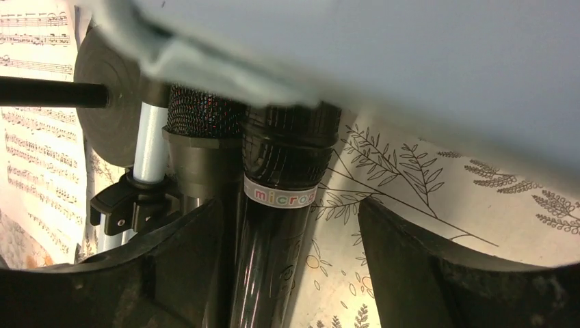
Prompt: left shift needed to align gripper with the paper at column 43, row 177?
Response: Yes

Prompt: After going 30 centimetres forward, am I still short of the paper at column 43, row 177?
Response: No

